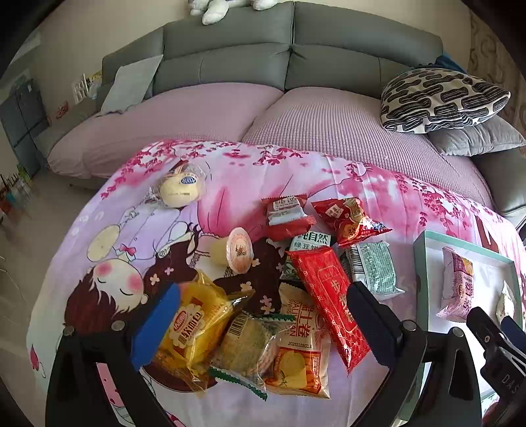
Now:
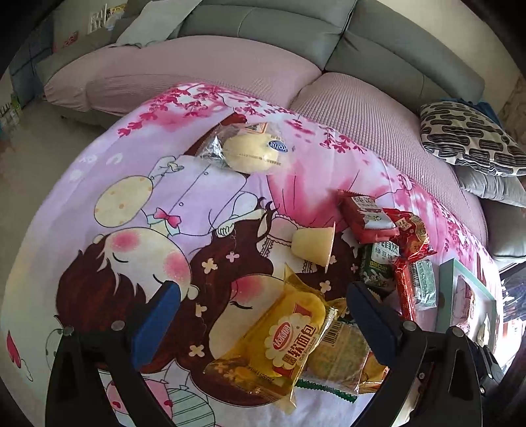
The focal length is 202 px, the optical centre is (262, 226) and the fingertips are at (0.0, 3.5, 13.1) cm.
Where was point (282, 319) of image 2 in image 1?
[181, 308]
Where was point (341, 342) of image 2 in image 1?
[244, 334]
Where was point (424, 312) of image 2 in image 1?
[392, 301]
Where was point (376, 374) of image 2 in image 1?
[293, 374]
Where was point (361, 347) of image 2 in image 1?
[261, 339]
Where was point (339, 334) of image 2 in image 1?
[243, 327]
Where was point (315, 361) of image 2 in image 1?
[225, 352]
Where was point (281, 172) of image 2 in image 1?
[209, 199]
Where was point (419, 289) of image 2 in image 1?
[363, 276]
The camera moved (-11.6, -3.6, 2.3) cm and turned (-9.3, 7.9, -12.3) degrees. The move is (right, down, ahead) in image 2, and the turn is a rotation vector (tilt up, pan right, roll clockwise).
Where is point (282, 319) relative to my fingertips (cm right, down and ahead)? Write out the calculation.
Match in image 1: (181, 308)
Lens distortion: too large to triangulate
Estimated depth: about 12.8 cm
Right of the camera: about 1.4 cm
Down from the camera: about 6.4 cm
Offset = (right, down, depth) - fingertips = (1.4, 6.4, 12.8) - (0.0, 3.5, 13.1) = (1.4, 2.9, -0.3) cm
Would the fingertips close on that exact spot? no
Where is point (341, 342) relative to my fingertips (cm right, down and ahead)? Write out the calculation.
Match in image 1: (244, 334)
Lens distortion: too large to triangulate
Estimated depth: about 13.4 cm
Right of the camera: about 6.3 cm
Down from the camera: about 9.4 cm
Offset = (right, down, depth) - fingertips = (6.3, 9.4, 13.4) - (0.0, 3.5, 13.1) = (6.3, 5.9, 0.3) cm
Would the fingertips close on that exact spot? no
